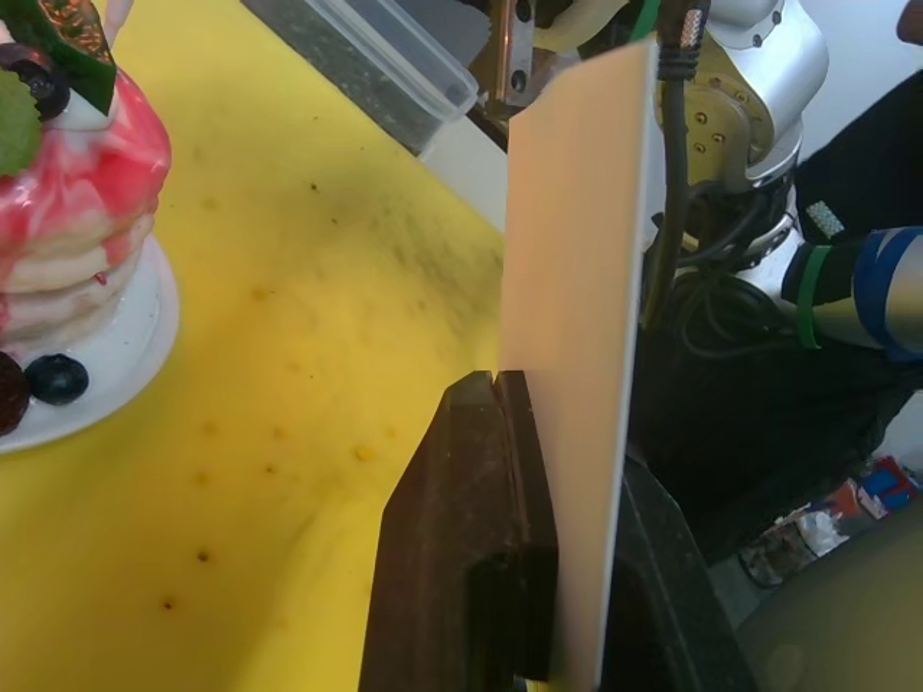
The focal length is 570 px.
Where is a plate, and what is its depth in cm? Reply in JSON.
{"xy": [123, 356], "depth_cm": 16.8}
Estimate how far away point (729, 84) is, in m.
0.227
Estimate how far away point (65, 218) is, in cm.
12.4
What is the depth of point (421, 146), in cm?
45.2
